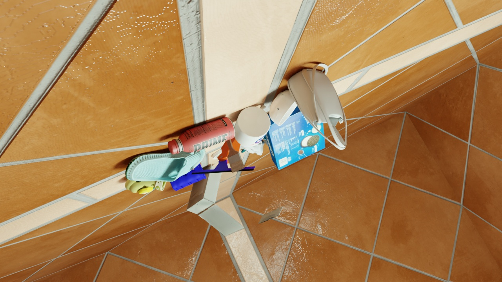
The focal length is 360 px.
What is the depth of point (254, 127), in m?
0.986
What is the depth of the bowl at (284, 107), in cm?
100.7
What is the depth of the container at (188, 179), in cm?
121.9
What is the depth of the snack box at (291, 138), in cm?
124.0
